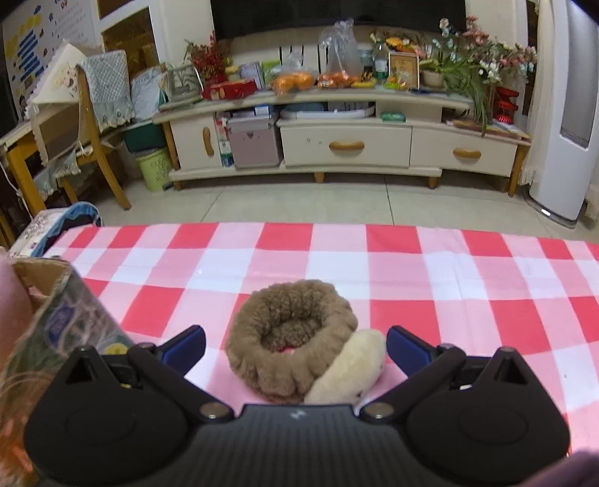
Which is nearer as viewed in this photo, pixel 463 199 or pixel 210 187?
pixel 463 199

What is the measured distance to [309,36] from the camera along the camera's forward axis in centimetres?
96.9

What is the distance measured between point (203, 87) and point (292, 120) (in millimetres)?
466

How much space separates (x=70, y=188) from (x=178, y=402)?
1818 millimetres

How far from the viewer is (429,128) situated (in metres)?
0.918

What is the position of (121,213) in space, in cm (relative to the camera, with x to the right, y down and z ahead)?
(-94.3, -26.3, 127.0)

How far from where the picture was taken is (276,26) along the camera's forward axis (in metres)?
0.925

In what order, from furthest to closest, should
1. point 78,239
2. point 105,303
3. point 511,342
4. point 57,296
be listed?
point 78,239, point 105,303, point 511,342, point 57,296

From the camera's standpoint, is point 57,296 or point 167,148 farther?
point 167,148

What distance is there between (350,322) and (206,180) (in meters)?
1.394

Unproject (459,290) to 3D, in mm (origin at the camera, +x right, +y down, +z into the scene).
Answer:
(134, 23, 203)

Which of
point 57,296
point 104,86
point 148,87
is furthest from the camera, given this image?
point 148,87

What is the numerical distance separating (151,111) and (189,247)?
1.369 metres

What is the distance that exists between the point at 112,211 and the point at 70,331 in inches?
60.81

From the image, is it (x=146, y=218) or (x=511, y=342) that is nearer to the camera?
(x=511, y=342)

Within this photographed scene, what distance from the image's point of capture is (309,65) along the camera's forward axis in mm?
1071

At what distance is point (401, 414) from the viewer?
0.188 ft

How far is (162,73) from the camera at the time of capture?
1.107m

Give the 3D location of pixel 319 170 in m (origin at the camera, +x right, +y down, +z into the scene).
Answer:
(0.094, -0.382, 1.121)

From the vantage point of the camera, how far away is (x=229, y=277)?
238 mm

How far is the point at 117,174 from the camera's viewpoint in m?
1.479

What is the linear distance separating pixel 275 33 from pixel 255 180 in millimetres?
745

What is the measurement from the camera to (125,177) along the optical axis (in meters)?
1.571
